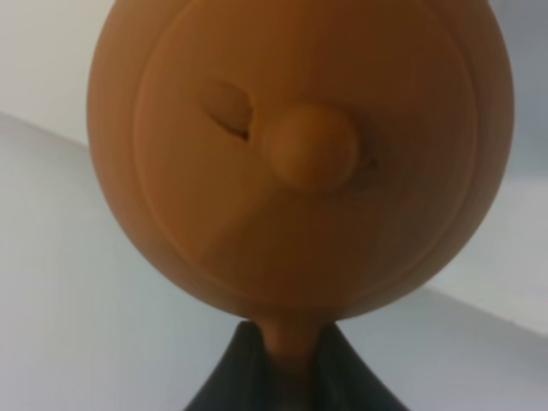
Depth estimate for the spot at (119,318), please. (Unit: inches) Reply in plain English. The z-distance from the camera to the spot at (119,318) is 14.9in.
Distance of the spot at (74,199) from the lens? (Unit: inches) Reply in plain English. The spot at (74,199) is at a depth of 15.9in.
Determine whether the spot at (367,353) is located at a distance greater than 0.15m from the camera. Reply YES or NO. YES
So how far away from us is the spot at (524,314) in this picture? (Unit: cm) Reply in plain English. Measured from the camera, the spot at (524,314) is 32.1cm away.
